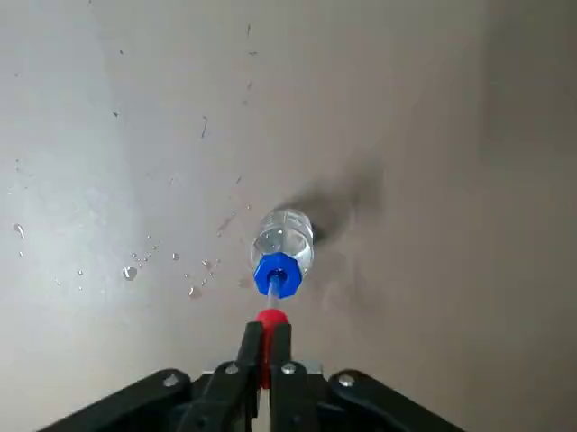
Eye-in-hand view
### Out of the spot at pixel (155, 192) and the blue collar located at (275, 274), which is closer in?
the blue collar located at (275, 274)

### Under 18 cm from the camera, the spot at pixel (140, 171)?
no

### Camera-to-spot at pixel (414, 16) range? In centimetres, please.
30.1 cm

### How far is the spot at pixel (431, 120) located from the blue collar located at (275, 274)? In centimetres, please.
20.8 cm

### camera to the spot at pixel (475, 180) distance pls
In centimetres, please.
34.4 cm

